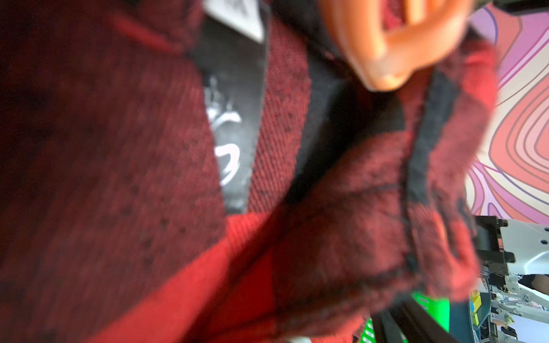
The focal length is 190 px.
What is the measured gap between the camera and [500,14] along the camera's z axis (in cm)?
41.1

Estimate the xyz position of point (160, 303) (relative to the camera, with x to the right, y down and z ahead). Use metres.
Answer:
(-0.028, 0.031, 0.048)

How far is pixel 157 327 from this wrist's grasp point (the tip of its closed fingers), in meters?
0.057

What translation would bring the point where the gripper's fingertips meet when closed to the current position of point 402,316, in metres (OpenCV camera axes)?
(0.045, -0.001, -0.027)

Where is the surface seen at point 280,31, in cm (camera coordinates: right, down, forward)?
(0.1, -3.4, 5.0)

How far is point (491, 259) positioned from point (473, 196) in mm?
376

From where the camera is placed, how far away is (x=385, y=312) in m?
0.083

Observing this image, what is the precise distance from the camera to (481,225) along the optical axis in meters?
0.294

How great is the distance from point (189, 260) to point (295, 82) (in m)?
0.053

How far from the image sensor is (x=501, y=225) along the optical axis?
11.31 inches

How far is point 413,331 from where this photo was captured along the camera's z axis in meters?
0.063

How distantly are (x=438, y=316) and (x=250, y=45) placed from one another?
29.4cm

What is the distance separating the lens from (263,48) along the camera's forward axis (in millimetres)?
48

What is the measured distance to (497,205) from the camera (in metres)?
0.527

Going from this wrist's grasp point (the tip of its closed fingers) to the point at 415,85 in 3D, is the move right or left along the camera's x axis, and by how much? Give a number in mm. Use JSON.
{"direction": "right", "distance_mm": 40}

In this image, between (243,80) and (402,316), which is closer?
(243,80)

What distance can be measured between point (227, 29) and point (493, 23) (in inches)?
26.38

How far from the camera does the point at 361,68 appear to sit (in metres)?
0.049

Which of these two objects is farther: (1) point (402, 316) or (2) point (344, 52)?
(1) point (402, 316)

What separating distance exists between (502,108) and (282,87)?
672 millimetres

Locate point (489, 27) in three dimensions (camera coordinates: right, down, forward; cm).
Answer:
(47.1, -29.3, 42.2)

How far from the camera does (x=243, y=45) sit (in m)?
0.047

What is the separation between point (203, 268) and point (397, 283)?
0.172 feet
